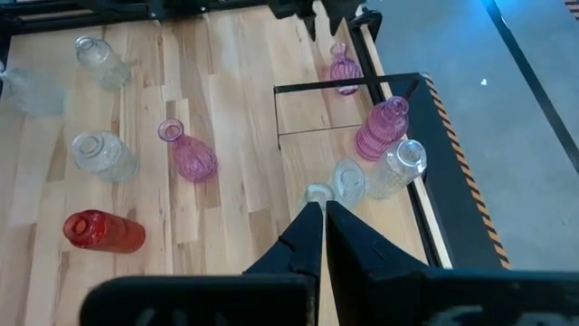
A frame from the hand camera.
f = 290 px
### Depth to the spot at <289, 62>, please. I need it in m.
0.619 metres

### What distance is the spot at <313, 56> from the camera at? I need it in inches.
24.6 inches

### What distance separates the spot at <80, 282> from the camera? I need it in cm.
45.9 centimetres

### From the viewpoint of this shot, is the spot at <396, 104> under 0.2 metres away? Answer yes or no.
no

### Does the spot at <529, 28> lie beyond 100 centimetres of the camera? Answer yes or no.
yes

